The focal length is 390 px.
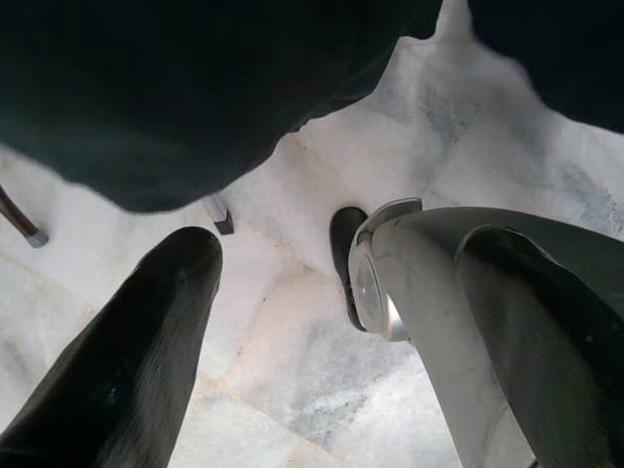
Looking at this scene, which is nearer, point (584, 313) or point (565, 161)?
point (584, 313)

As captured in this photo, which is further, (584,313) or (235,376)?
(235,376)

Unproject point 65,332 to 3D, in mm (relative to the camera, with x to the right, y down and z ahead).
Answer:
(-402, 159, 628)

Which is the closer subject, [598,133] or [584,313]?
[584,313]

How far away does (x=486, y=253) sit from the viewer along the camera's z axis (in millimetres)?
93

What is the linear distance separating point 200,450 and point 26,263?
0.415 m

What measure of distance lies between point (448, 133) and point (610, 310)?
57.8cm

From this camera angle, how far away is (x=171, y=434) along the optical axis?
0.237ft

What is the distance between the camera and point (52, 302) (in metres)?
0.624

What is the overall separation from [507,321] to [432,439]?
651 millimetres

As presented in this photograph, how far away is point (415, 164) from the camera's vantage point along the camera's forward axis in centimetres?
60.0

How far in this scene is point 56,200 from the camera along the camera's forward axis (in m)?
0.611

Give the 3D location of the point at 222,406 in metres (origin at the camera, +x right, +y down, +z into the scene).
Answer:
(-0.147, 0.278, 0.632)

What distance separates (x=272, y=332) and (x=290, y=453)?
20.6cm

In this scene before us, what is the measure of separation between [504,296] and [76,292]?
2.261 ft

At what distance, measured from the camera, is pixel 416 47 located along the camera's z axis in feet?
1.924

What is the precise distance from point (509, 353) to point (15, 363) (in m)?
0.791

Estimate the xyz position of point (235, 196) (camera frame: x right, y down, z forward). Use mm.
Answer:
(-120, -60, 605)

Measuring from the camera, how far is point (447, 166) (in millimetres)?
600

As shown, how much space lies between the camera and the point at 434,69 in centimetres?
58.8

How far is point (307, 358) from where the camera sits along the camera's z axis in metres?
0.623
